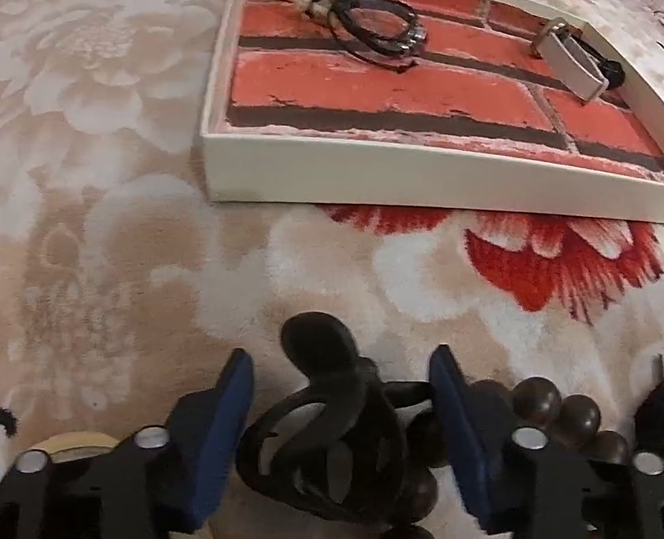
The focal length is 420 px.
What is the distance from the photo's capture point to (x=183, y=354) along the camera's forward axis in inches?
5.17

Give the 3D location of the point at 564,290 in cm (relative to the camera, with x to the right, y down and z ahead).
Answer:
(10.2, 1.0, 16.6)

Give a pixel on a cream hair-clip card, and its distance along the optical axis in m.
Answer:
(79, 444), 0.099 m

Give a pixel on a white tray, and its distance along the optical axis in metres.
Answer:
(448, 191), 0.167 metres

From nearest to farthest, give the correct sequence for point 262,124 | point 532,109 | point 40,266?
point 40,266
point 262,124
point 532,109

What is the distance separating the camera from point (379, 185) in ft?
0.528

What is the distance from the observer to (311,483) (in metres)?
0.095

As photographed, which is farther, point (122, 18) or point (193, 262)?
point (122, 18)

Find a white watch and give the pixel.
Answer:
(572, 54)

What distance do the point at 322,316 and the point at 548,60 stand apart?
0.915 feet

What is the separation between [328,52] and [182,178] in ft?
0.425

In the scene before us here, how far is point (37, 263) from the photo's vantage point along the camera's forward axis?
137 mm

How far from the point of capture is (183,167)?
0.569 ft

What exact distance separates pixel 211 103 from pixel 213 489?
13.2 cm

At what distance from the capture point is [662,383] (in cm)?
14.0

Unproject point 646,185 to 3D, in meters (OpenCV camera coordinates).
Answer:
(0.161, -0.041, 0.170)

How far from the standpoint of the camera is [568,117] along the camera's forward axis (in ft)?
0.803

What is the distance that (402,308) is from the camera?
0.153m

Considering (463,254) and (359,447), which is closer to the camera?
(359,447)

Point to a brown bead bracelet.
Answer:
(552,405)

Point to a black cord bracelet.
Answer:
[379,22]
